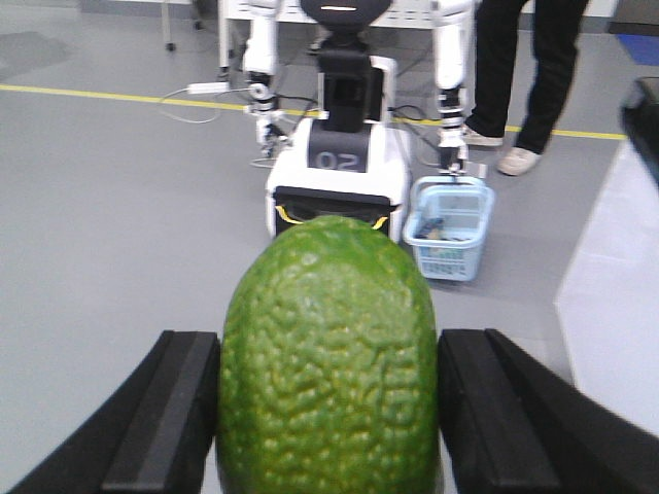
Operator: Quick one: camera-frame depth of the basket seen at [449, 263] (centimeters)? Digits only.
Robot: 159.8
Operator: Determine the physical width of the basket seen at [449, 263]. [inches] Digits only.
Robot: 10.2
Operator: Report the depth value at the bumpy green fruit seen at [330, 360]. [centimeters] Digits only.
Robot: 9.9
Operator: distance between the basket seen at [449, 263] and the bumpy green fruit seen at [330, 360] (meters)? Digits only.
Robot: 1.549
